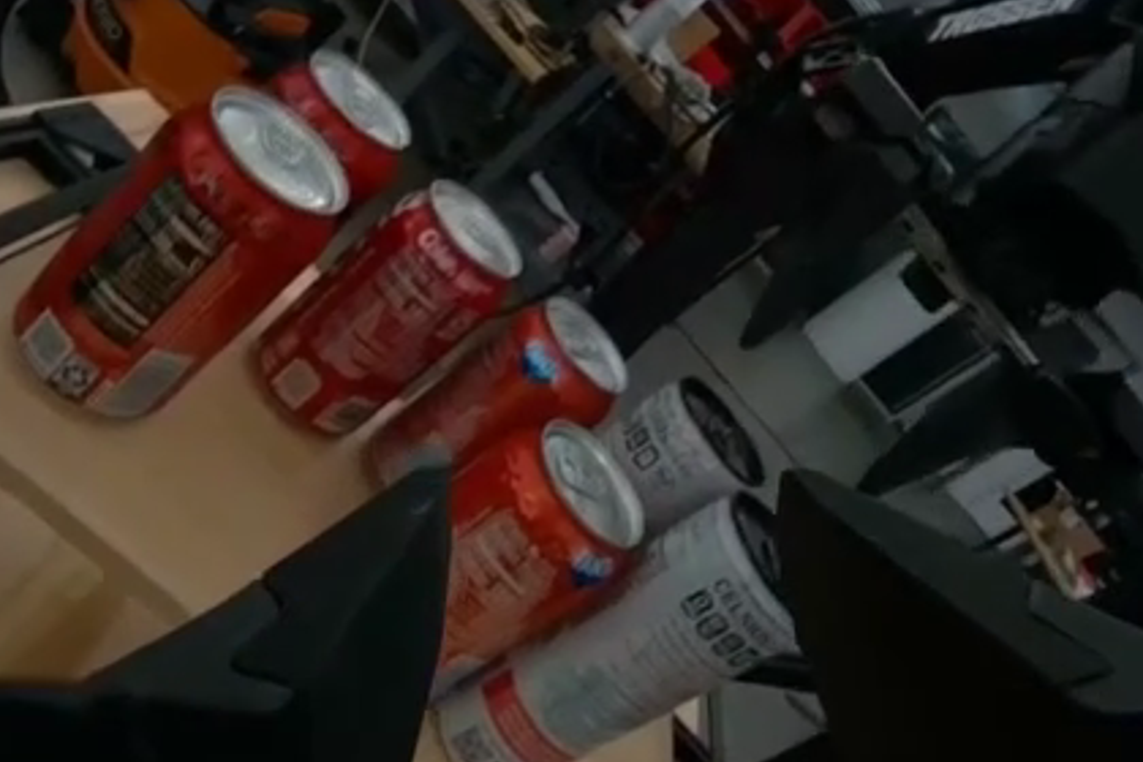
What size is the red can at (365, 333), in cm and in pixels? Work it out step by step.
Physical size: about 12.6 cm
Endpoints: (286, 408), (490, 216)
Apparent size = sqrt((490 - 286)^2 + (408 - 216)^2) = 280 px
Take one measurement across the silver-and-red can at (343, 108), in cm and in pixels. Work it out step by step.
Physical size: about 5.7 cm
Endpoints: (309, 61), (393, 175)
Apparent size = sqrt((393 - 309)^2 + (175 - 61)^2) = 142 px
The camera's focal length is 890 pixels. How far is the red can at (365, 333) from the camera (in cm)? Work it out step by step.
Distance from the camera = focal length * physical size / apparent size = 890 * 12.6 / 280 = 40.0 cm
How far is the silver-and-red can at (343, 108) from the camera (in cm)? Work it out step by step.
Distance from the camera = focal length * physical size / apparent size = 890 * 5.7 / 142 = 35.7 cm
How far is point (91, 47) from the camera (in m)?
1.95
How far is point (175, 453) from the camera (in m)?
0.35
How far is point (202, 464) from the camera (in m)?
0.35
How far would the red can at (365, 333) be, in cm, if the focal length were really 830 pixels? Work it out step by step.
Distance from the camera = focal length * physical size / apparent size = 830 * 12.6 / 280 = 37.4 cm
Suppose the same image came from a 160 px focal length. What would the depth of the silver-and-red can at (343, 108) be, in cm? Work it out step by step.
Distance from the camera = focal length * physical size / apparent size = 160 * 5.7 / 142 = 6.4 cm
